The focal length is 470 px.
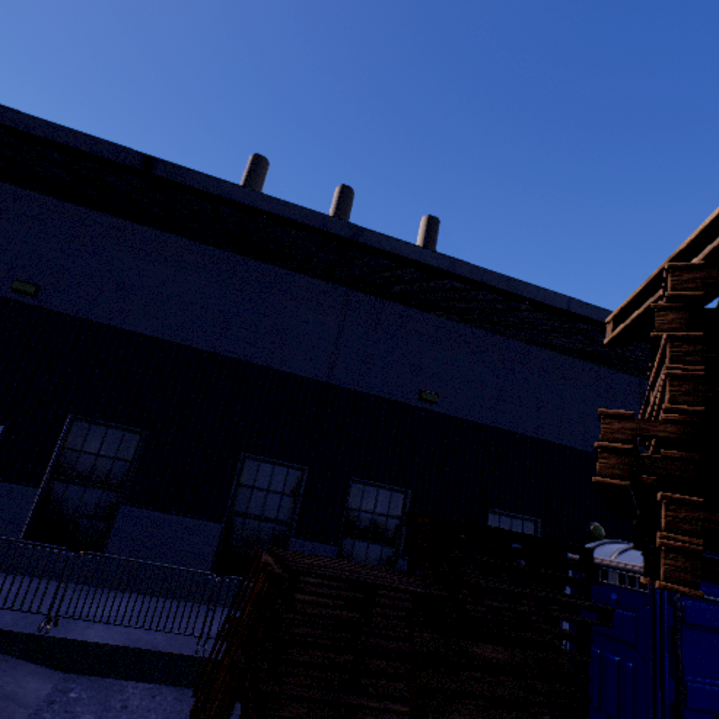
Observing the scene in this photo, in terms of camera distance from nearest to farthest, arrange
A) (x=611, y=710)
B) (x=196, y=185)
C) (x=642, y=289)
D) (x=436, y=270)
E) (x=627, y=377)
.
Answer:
(x=642, y=289) → (x=196, y=185) → (x=436, y=270) → (x=611, y=710) → (x=627, y=377)

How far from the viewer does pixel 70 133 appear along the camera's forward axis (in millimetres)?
4538

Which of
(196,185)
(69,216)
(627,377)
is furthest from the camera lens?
(627,377)

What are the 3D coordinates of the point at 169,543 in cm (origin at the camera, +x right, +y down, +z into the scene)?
(-377, 365, 930)

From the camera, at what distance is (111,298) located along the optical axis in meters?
10.2

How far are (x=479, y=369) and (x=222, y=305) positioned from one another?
668 cm

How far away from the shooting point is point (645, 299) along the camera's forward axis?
347cm

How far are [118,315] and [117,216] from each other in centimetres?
226

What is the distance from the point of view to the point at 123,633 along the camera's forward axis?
666cm

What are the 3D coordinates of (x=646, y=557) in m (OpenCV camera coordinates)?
(2.27, 1.56, 3.73)

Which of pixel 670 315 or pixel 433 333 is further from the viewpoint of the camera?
pixel 433 333

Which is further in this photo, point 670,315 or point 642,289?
point 642,289

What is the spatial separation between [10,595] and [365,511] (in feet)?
21.5

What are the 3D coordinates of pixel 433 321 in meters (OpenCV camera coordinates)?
(1.97, -1.01, 12.27)

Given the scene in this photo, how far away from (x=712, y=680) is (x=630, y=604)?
3.47 feet

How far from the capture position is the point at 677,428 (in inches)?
96.5

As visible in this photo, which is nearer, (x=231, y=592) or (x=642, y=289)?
(x=642, y=289)

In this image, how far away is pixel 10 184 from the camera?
10059 millimetres

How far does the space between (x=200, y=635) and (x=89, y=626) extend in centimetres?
160

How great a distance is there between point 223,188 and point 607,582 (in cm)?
697

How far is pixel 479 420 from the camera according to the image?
1190 cm

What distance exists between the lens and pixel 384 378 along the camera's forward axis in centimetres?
1148

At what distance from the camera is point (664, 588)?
2.19 meters
